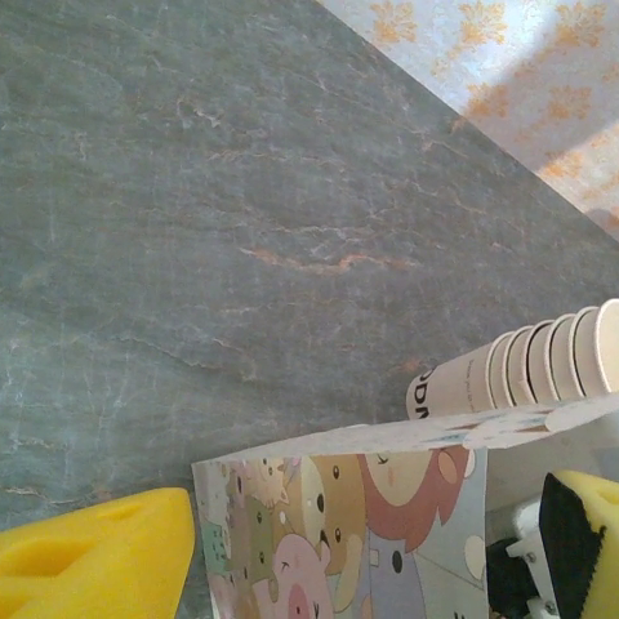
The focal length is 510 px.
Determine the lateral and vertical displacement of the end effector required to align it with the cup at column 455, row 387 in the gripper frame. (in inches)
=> 2.8 in to the right, 6.2 in down
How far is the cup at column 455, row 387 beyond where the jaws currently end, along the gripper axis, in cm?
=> approximately 26.6 cm
